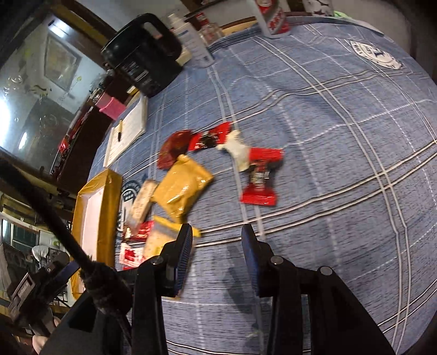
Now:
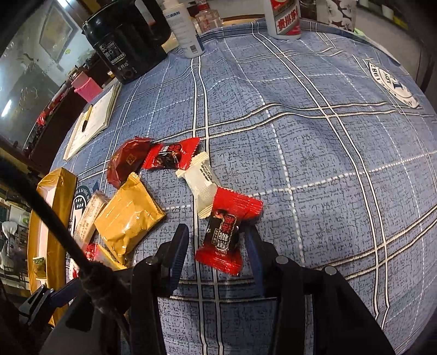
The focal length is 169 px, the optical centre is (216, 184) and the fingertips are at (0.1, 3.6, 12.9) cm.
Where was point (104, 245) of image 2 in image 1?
[162, 212]
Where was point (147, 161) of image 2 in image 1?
[191, 145]
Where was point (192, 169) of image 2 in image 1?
[229, 141]
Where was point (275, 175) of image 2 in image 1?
[288, 135]
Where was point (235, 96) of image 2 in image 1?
[249, 90]
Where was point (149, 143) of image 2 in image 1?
[190, 133]
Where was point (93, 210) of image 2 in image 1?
[146, 192]
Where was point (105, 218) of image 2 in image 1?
[162, 190]
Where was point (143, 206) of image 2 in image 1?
[194, 174]
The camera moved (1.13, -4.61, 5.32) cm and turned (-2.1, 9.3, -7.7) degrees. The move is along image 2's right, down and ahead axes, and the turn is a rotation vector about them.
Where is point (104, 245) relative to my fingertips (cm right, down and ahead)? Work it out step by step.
In image 1: (162, 212)
Lens distortion: too large to triangulate
Estimated depth: about 16.2 cm
Right of the camera: about -13.6 cm
Down from the camera: about 7.4 cm
From the fingertips = (right, down, depth) - fingertips = (-13.6, 7.4, 16.2) - (0.1, 3.6, 12.9) = (-13.7, 3.8, 3.3) cm
Would the fingertips close on that exact spot? no
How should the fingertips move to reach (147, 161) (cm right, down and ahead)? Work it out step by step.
In image 1: (191, 145)
Lens distortion: small
With the camera's turn undone = (191, 145) rotated by (2.1, -9.3, 7.7) degrees = (168, 132)
Shift in y = 132 - 161 = -29 px
Pixels from centre = 132 - 184 = -52 px
Depth = (focal length * move down - pixels from centre * move ahead) / shift = (169 * (-4.61) - (-52) * 5.32) / (-29) = (-779.09 - (-276.64)) / (-29) = -502.45 / (-29) = 17.3 cm
Right of the camera: about -7.5 cm
Down from the camera: about -2.5 cm
From the fingertips = (right, down, depth) - fingertips = (-7.5, -2.5, 17.3) - (0.1, 3.6, 12.9) = (-7.6, -6.1, 4.4) cm
Would the fingertips close on that exact spot? no
